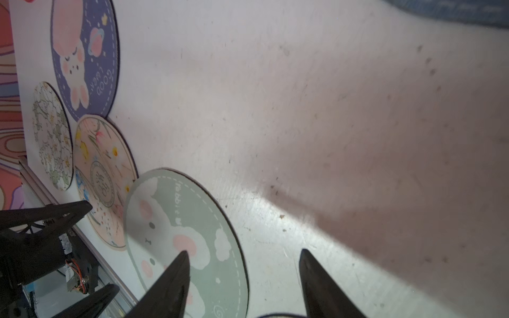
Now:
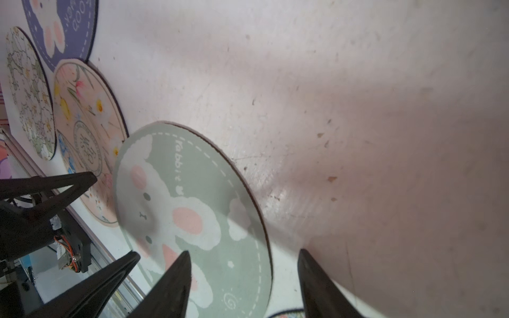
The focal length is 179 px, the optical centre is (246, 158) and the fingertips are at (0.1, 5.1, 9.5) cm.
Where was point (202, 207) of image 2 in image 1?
[195, 234]
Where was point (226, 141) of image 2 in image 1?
[212, 186]
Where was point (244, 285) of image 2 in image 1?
[228, 297]
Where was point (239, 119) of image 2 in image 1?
[220, 171]
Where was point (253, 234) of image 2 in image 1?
[233, 256]
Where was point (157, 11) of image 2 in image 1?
[163, 92]
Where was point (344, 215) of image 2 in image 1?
[291, 242]
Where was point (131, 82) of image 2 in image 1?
[141, 137]
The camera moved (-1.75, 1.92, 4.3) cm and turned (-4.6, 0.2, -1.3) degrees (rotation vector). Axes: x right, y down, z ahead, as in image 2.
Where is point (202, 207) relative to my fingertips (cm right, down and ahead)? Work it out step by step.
Match in image 1: (195, 234)
Lens distortion: small
With the camera's turn undone = (195, 234) rotated by (4.6, -0.2, 1.3) degrees = (194, 216)
Shift in y = 216 - 207 = 9 px, too small to triangulate
Depth ≈ 13.3 cm
Right of the camera ≈ -3.3 cm
Down from the camera ≈ 3.4 cm
From the fingertips = (right, down, depth) - fingertips = (-3.3, 3.4, 13.3) - (0.1, 5.1, 9.5) = (-3.4, -1.7, 3.8) cm
Between the fingers? no
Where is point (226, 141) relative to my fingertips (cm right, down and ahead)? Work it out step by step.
Match in image 1: (212, 186)
Lens distortion: small, but non-square pixels can throw off triangulation
Depth ≈ 11.3 cm
Right of the camera = (x - centre x) * depth / focal length = (226 - 246) * 11.3 / 179 = -1.3 cm
Down from the camera = (y - centre y) * depth / focal length = (141 - 158) * 11.3 / 179 = -1.1 cm
From the fingertips = (right, down, depth) - fingertips = (-1.3, -1.1, 11.3) - (0.1, 5.1, 9.5) = (-1.4, -6.2, 1.8) cm
Between the fingers? no
